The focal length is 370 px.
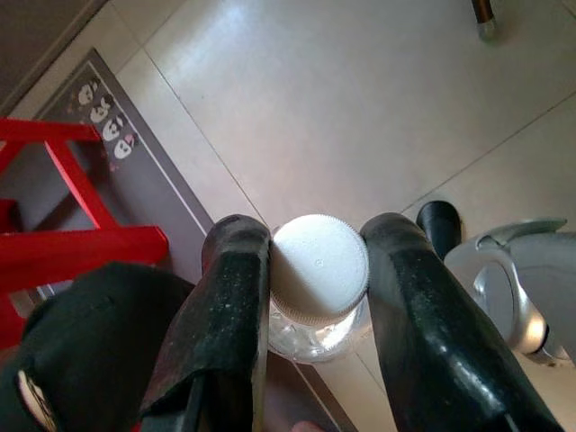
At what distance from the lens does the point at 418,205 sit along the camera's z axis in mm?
621

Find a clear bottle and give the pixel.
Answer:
(317,310)

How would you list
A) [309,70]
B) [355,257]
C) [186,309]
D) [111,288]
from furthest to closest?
[309,70] → [111,288] → [355,257] → [186,309]

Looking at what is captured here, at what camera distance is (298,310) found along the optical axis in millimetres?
90

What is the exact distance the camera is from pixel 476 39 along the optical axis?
0.59 metres

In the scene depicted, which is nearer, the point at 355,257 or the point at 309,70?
the point at 355,257

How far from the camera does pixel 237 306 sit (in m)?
0.06

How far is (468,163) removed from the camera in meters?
0.60

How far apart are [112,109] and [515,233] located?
0.80m

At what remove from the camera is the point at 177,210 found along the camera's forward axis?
76.8cm

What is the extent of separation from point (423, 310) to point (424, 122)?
24.16 inches

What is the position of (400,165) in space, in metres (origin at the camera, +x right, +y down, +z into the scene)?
(0.185, -0.087, 0.628)

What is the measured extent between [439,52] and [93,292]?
1.995ft

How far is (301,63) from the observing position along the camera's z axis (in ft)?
2.21

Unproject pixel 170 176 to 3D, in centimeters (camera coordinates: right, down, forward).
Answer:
(-25.7, -8.2, 76.9)

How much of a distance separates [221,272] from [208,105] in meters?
0.72

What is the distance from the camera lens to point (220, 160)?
28.75 inches

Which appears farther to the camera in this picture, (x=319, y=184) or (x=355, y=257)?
(x=319, y=184)
